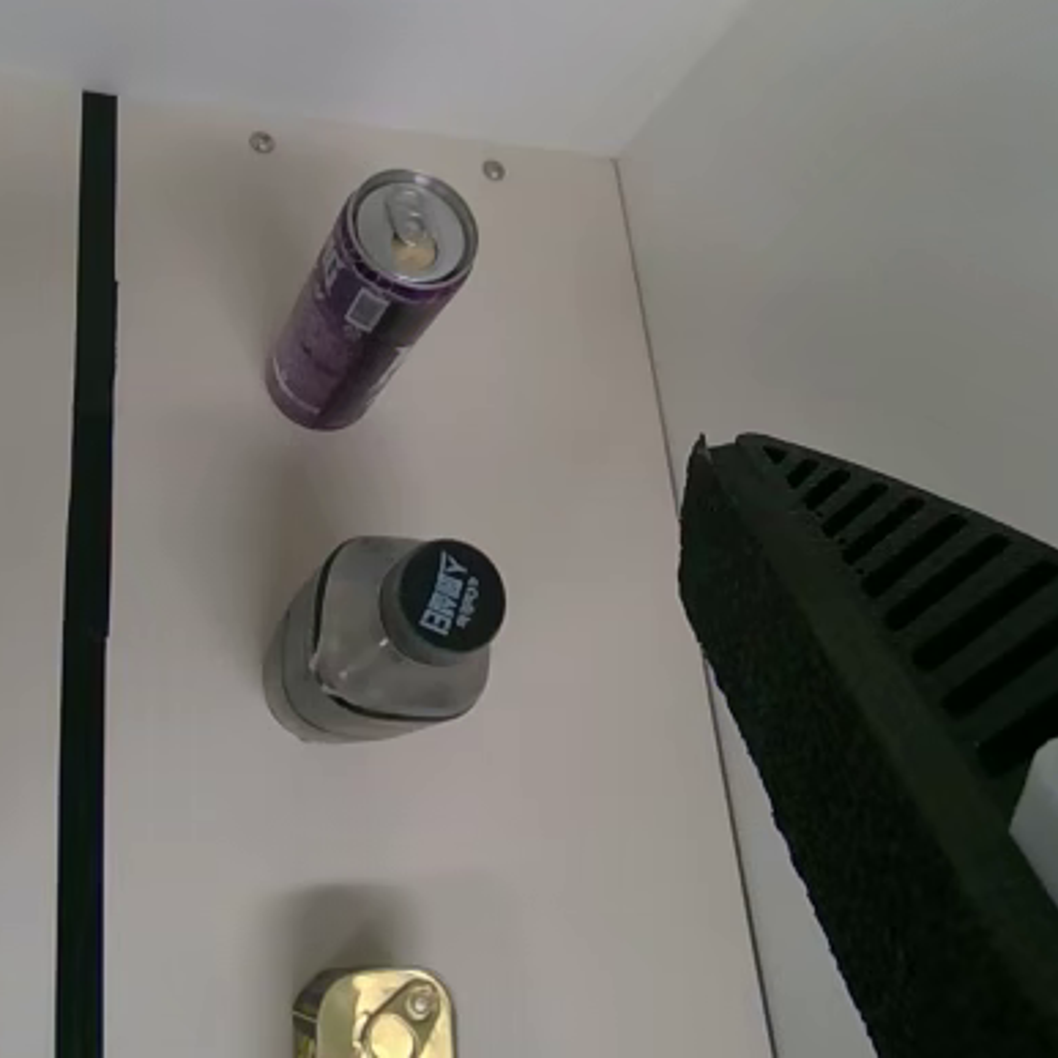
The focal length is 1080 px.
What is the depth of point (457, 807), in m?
0.49
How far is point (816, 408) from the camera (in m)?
0.50
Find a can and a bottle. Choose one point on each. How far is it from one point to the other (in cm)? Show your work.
Can: at (400, 250), depth ≈ 42.0 cm
Bottle: at (381, 641), depth ≈ 36.7 cm
Gap in the image plane ≈ 14.1 cm
Depth gap = 42.0 - 36.7 = 5.3 cm
Straight-line distance = √(gap in the image plane² + depth gap²) = √(14.1² + 5.3²) = 15.1 cm
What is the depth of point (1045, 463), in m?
0.39
